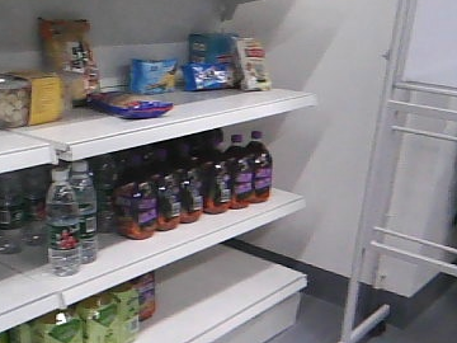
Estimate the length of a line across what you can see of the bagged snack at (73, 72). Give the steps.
Real size ≈ 19.3 cm
Opposite edges: (63, 20), (79, 103)
Size in pixels = sqrt((79 - 63)^2 + (103 - 20)^2) = 85 px
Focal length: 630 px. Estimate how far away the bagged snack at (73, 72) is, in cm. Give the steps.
Depth = focal length * real size / size in pixels = 630 * 19.3 / 85 = 143.0 cm
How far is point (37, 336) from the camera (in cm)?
133.1
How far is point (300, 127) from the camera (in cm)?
203.8
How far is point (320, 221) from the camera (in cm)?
210.2
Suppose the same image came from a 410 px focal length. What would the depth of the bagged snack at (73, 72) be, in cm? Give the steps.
Depth = focal length * real size / size in pixels = 410 * 19.3 / 85 = 93.1 cm
